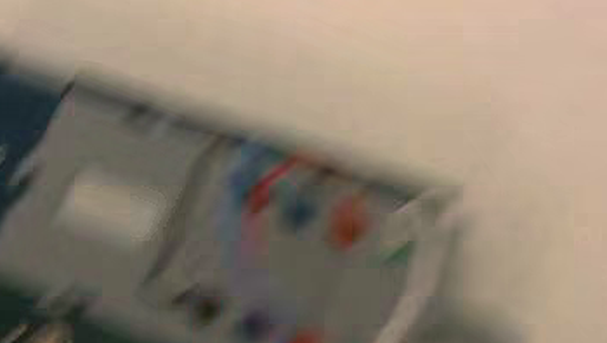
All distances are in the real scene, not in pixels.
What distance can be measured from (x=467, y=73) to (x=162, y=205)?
0.673 feet

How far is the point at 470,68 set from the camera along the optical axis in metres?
0.453

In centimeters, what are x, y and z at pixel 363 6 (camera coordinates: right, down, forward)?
(3.6, -10.1, 47.7)

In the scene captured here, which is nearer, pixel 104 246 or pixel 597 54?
pixel 104 246

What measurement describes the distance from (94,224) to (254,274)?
84 millimetres

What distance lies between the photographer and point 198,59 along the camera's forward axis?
0.477 meters

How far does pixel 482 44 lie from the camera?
1.503ft

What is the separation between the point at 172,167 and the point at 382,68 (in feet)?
0.528

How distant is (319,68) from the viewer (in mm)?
465

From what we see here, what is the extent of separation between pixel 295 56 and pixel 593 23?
17.5 cm

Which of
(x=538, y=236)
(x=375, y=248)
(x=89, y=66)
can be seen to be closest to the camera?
(x=375, y=248)

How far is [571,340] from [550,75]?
0.154 meters

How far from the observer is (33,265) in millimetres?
347

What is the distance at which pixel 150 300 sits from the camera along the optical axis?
334 mm

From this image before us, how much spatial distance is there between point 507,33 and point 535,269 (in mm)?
145

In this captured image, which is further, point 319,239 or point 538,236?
point 538,236

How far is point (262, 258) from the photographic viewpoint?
0.335 metres

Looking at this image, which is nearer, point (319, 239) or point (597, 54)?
point (319, 239)

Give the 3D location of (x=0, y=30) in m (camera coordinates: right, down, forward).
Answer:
(-0.207, -0.096, 0.504)

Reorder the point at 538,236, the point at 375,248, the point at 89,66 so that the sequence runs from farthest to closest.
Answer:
the point at 89,66 → the point at 538,236 → the point at 375,248

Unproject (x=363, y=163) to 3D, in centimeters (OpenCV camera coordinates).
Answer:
(3.4, -0.3, 43.8)

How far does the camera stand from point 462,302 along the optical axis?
15.84 inches

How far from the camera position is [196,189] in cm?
35.2
